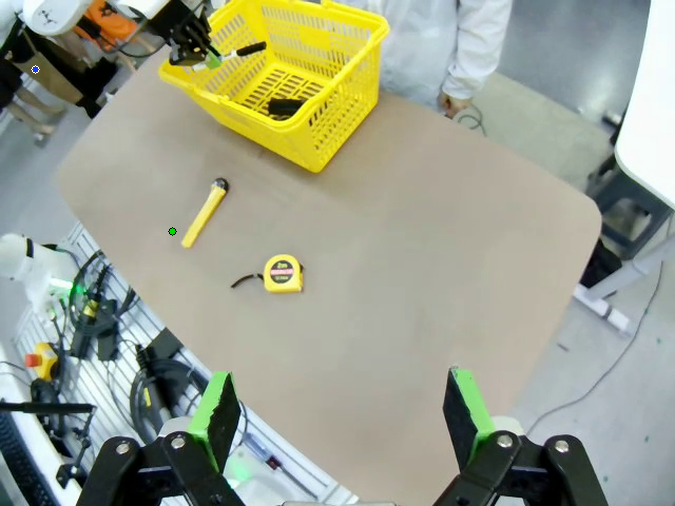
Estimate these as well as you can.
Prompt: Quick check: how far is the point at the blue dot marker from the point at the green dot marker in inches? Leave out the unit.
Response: 84.7

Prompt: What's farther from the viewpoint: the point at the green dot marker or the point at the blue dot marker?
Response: point at the blue dot marker

